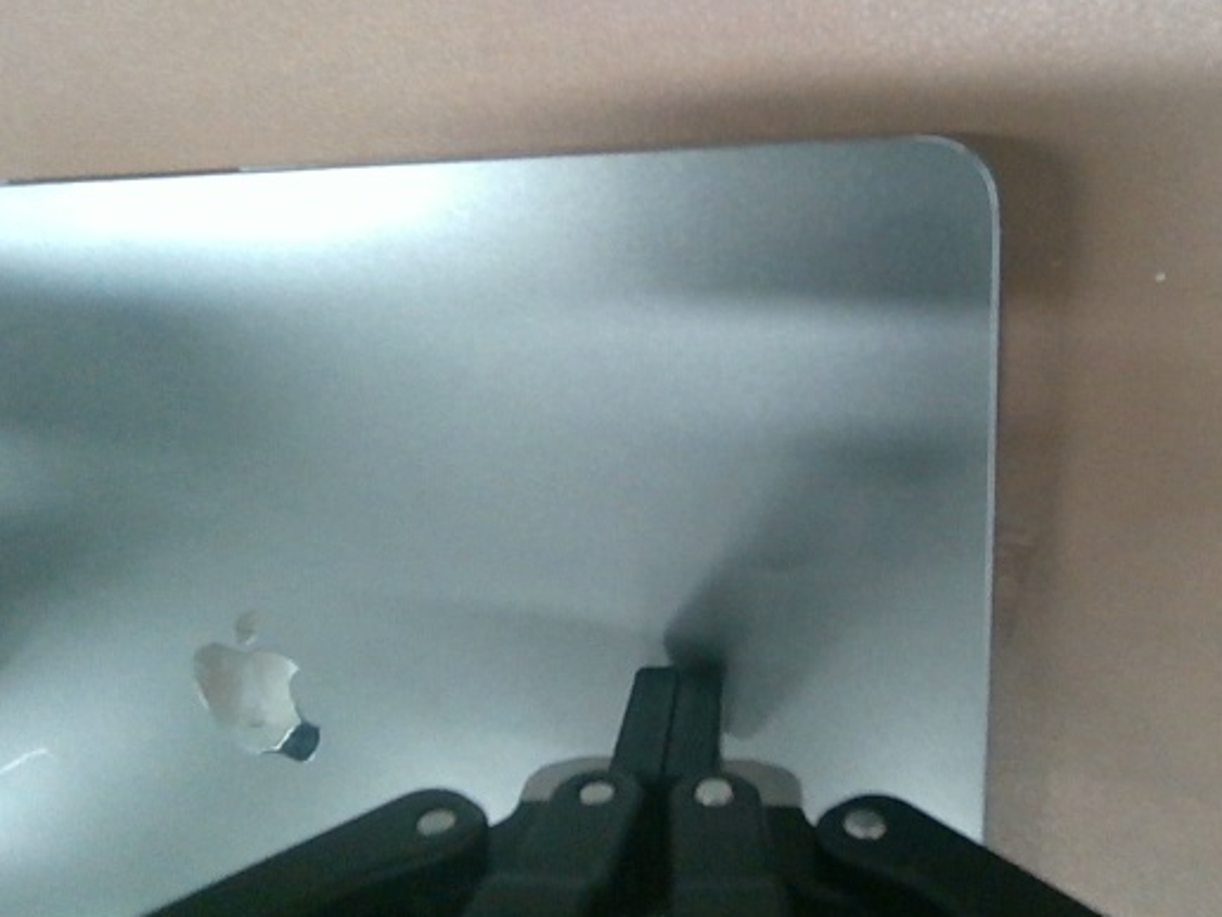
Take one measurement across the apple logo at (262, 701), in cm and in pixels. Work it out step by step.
True size ≈ 3.2 cm
Endpoints: (218, 643), (307, 760)
Apparent size = √((307 - 218)² + (760 - 643)²) = 147 px
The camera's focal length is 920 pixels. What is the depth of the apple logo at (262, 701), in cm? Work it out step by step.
Depth = focal length · true size / apparent size = 920 · 3.2 / 147 = 20.0 cm
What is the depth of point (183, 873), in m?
0.231
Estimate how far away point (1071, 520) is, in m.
0.144
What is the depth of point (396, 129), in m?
0.152
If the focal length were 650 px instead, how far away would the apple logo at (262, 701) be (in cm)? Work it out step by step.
Depth = focal length · true size / apparent size = 650 · 3.2 / 147 = 14.1 cm
